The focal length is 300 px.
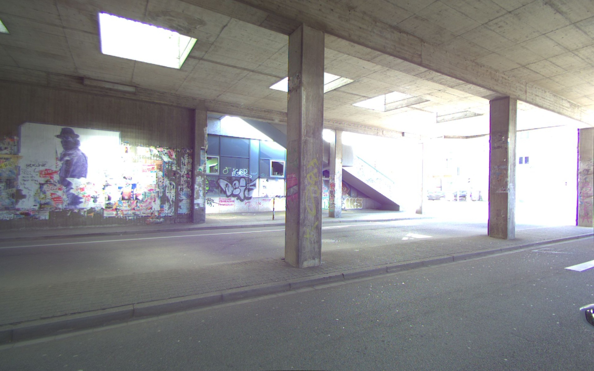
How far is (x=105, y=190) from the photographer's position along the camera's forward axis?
1082 cm

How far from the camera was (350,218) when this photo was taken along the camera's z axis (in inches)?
597

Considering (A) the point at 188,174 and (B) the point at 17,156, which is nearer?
(B) the point at 17,156

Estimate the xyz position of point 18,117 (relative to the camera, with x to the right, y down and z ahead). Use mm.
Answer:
(-8836, -2117, 9589)

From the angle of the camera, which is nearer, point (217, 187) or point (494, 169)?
point (494, 169)

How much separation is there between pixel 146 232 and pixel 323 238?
5811 mm

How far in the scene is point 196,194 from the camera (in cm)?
1227

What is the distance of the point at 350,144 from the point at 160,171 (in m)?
10.1

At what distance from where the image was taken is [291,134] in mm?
5359

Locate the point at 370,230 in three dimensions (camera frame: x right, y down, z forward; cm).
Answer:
(251, 144, 1074)

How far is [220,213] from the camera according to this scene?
15888 mm

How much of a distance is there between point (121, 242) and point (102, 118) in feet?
17.0

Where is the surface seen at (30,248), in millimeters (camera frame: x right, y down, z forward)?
(-6156, 1345, 6971)

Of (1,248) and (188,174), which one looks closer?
(1,248)

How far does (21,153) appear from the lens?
9619 millimetres

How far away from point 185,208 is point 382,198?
45.7 ft

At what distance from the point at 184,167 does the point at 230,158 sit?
4.65 m

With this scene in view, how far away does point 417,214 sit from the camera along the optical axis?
17.9 meters

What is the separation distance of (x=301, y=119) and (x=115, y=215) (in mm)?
9030

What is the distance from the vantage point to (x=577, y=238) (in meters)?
9.50

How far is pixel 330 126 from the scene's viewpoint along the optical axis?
52.1 feet

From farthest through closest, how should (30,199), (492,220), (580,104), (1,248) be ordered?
(580,104)
(30,199)
(492,220)
(1,248)

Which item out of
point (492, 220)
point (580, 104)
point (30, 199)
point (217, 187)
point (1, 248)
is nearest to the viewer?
point (1, 248)
